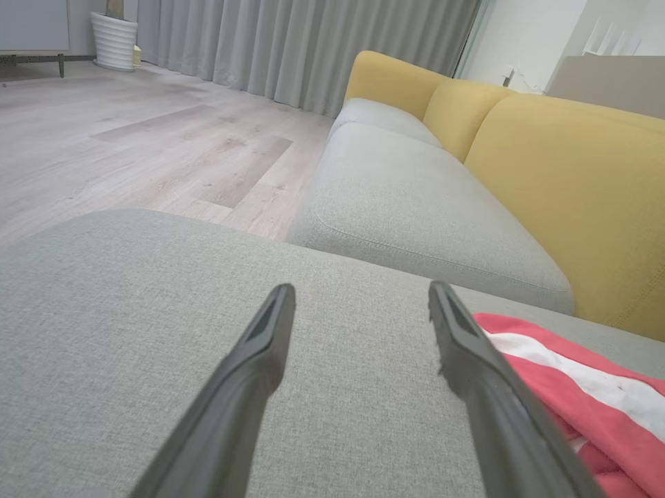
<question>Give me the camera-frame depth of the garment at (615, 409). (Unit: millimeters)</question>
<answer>203</answer>
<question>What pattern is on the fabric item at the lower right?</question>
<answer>Red and white stripes.</answer>
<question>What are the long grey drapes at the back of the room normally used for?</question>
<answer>They are normally used to cover a window and block light or give privacy.</answer>
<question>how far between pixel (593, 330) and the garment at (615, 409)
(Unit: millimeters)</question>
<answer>258</answer>
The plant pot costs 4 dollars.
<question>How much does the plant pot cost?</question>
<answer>4 dollars.</answer>
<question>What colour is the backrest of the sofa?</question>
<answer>The backrest of the sofa is yellow.</answer>
